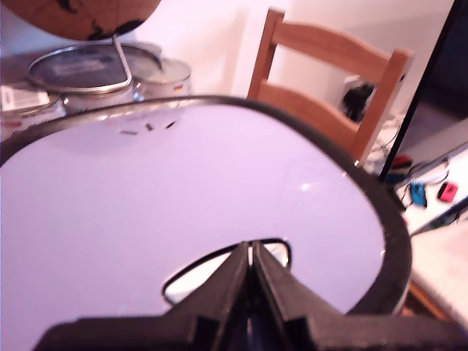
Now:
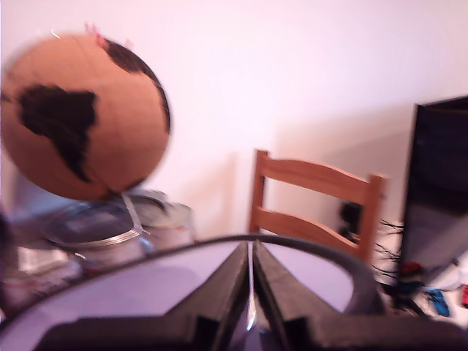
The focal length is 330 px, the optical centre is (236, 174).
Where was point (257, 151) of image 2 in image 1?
[272, 12]
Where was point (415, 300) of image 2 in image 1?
[397, 191]
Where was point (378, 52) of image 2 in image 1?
out of view
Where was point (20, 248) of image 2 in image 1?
[3, 87]
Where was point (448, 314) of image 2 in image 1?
[425, 206]
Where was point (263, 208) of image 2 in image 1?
[268, 81]
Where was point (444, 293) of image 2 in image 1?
[426, 187]
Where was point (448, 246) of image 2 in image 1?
[445, 144]
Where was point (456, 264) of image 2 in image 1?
[446, 162]
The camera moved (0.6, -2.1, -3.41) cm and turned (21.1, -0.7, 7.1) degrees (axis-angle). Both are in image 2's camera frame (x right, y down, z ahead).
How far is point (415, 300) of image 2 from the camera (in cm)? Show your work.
In image 1: (397, 191)
Lens distortion: small
With the camera's turn undone = (397, 191) rotated by (-21.1, 0.7, -7.1) degrees = (424, 298)
Disparity in x = 424 − 415 = 9 px, too small to triangulate
Depth by eye ≈ 98.0 cm
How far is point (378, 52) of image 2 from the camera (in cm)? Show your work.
In image 1: out of view, so can't triangulate
Depth by eye ≈ 107.3 cm
